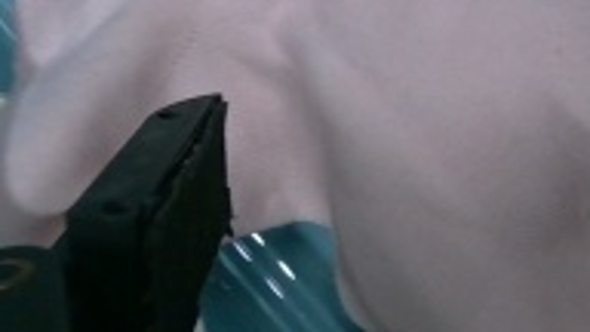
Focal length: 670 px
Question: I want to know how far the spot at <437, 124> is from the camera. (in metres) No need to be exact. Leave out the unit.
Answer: 0.11

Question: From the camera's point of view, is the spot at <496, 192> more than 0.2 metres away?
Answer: no

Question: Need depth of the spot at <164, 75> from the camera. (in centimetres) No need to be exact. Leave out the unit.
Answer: 12

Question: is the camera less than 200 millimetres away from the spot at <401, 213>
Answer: yes

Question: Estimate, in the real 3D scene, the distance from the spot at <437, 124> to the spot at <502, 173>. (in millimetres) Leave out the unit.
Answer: 13

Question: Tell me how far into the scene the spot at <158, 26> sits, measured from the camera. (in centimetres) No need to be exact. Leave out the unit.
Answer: 12

